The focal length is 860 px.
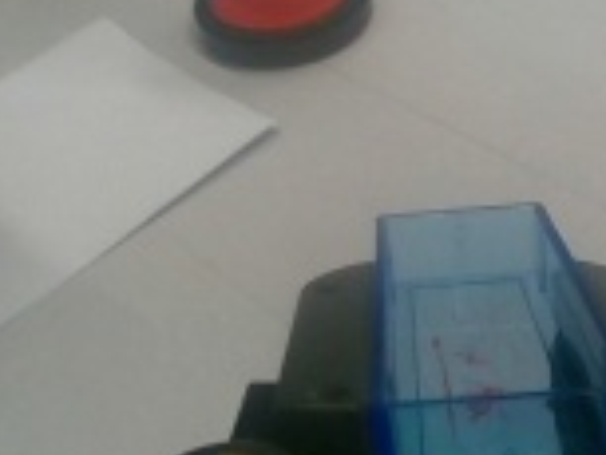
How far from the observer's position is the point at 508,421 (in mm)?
76

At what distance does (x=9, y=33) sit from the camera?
373 mm

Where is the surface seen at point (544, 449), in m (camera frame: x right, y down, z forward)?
(0.022, 0.020, 0.075)

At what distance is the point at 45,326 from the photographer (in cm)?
25.9

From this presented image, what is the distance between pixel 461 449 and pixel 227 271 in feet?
0.62

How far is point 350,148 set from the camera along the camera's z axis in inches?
11.45

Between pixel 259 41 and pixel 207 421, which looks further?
pixel 259 41

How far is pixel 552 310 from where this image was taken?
9.8cm

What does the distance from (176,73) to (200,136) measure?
0.132 ft

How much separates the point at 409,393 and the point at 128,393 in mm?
168

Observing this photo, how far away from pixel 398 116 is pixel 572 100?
6.0 centimetres

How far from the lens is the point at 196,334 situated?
0.25 metres

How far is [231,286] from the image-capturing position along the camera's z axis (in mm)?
258

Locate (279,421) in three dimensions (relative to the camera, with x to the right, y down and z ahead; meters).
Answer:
(-0.002, 0.017, 0.076)

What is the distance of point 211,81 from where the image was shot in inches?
12.92

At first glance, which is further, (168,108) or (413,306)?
(168,108)

